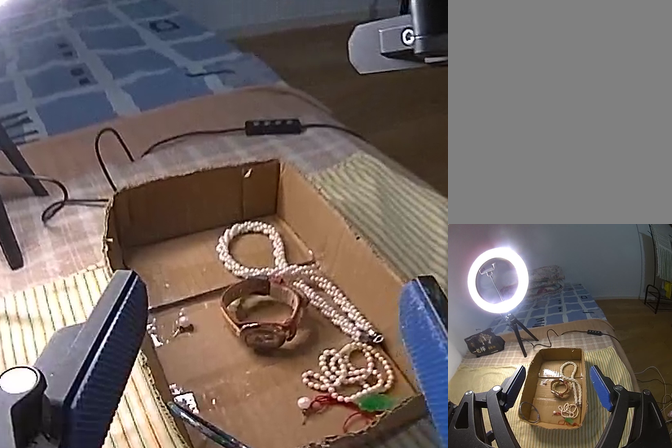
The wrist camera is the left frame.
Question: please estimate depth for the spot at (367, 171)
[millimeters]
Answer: About 527mm

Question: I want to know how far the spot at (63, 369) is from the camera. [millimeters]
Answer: About 94mm

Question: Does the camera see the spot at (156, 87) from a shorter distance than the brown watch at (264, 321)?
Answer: No

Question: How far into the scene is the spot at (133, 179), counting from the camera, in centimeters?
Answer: About 54.5cm

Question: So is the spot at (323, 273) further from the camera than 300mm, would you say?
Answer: Yes

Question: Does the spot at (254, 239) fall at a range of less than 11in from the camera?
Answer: No

